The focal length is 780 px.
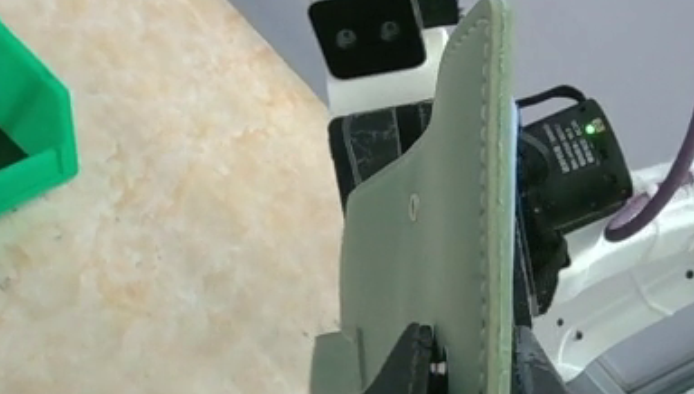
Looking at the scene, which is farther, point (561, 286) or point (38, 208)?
point (38, 208)

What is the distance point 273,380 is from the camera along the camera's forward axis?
650 mm

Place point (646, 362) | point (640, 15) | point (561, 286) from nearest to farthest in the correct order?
point (561, 286) < point (640, 15) < point (646, 362)

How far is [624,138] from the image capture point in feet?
2.816

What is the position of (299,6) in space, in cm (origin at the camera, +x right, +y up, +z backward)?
(-5.2, 22.7, -96.8)

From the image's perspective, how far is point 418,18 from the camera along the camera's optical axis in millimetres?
312

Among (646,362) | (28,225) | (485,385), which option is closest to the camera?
(485,385)

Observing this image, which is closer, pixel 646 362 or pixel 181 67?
pixel 181 67

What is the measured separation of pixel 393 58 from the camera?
0.322 m

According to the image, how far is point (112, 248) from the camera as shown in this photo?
629mm

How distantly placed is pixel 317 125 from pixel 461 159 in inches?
30.22

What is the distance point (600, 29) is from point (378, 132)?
601 millimetres

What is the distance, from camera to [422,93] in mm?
325

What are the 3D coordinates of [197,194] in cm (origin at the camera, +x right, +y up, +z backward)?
(-12.7, 0.1, -71.8)

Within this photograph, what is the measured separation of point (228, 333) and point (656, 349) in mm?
578

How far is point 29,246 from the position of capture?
0.586 m

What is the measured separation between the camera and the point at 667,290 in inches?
21.65

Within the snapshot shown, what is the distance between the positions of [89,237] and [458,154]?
538 mm

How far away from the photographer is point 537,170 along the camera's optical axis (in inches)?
14.54

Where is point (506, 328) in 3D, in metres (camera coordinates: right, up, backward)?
(0.023, -0.019, -0.109)

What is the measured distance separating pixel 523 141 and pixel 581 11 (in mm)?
512

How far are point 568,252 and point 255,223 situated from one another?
1.227ft

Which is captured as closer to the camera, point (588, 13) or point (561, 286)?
point (561, 286)
